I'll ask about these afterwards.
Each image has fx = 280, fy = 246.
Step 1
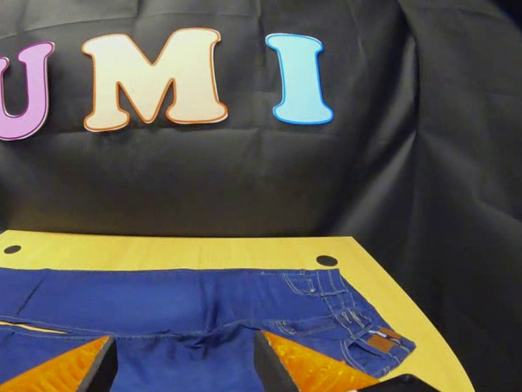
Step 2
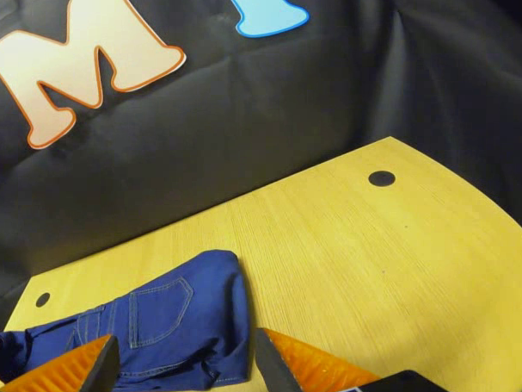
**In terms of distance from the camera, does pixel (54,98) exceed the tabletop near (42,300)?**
No

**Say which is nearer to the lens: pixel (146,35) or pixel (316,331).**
Pixel (316,331)

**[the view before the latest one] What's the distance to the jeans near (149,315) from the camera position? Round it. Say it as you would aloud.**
Forty centimetres

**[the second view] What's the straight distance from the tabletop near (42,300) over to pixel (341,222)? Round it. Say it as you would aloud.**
Seventy-two centimetres

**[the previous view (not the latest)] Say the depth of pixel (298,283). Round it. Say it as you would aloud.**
Fifty-three centimetres

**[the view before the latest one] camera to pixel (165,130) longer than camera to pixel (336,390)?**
Yes

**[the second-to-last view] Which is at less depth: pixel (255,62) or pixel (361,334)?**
Pixel (361,334)

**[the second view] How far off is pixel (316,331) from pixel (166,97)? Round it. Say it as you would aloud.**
Fifty-one centimetres

